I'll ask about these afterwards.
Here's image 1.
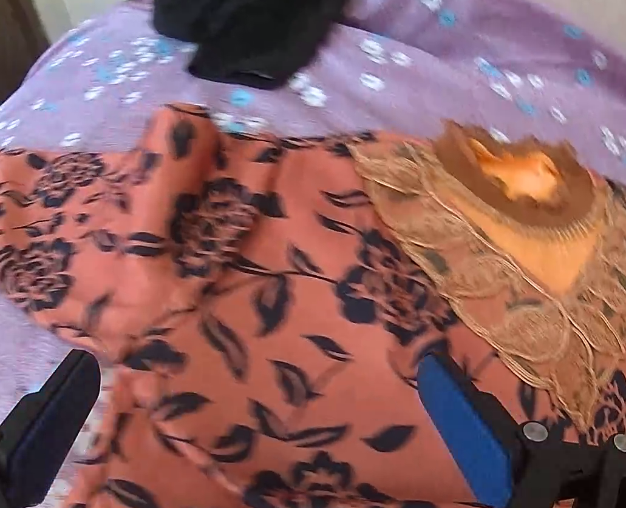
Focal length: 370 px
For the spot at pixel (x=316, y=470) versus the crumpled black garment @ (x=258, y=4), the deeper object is the crumpled black garment @ (x=258, y=4).
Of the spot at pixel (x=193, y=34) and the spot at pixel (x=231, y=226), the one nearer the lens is the spot at pixel (x=231, y=226).
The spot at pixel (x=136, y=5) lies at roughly fifty-one centimetres from the camera.
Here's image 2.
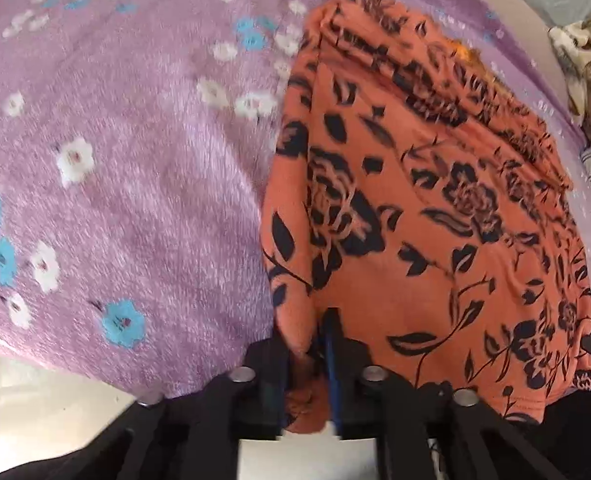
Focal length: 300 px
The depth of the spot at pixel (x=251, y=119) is fifteen centimetres.
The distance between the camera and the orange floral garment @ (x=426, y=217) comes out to seventeen centimetres.
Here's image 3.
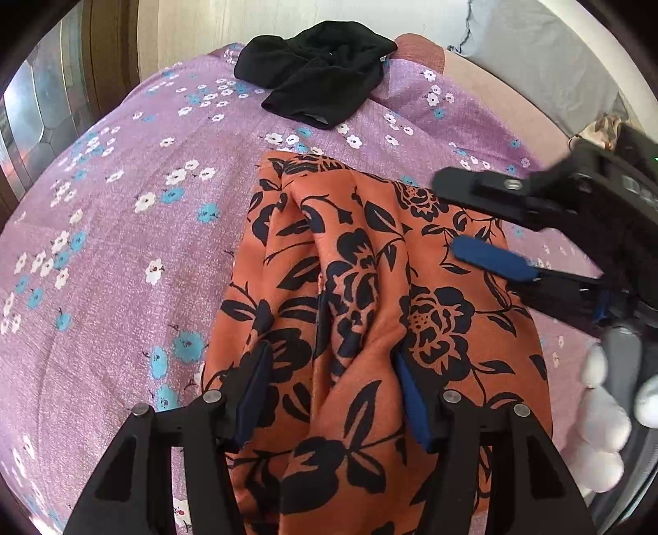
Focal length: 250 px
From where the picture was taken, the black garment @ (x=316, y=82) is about thirty centimetres away.
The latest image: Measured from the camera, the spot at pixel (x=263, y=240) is sixteen centimetres away.
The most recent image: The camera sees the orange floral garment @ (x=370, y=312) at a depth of eleven centimetres.
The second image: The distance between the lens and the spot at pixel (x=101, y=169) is twelve centimetres.
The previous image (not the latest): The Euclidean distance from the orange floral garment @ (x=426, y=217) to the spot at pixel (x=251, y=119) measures twelve centimetres.
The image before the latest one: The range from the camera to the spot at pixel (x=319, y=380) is eleven centimetres.
